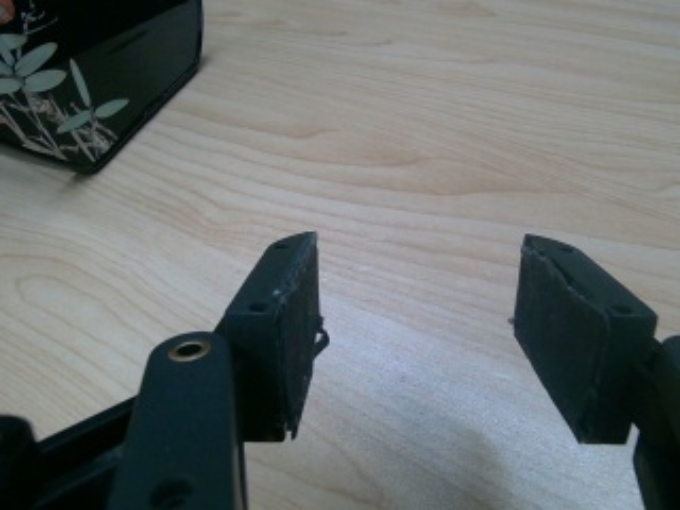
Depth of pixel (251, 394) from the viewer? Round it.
Around 8 cm

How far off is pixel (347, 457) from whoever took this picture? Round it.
Around 12 cm

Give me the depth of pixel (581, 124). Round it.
Around 21 cm

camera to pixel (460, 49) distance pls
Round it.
Around 27 cm

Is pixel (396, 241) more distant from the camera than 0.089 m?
Yes

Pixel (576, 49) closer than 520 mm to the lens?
Yes

